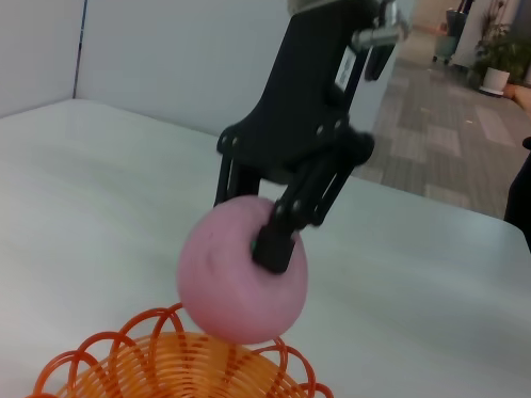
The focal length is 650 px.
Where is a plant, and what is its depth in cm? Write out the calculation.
Position in the image: (503, 52)
Opposite edges: (481, 42), (524, 71)
Span in the image = √((524 - 481)² + (71 - 42)²) = 52 px
True span ≈ 32.1 cm
Depth = focal length × true span / span in the image = 650 × 32.1 / 52 = 401.2 cm
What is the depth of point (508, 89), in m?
4.121
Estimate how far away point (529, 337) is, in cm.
48.0
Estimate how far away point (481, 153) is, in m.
3.009
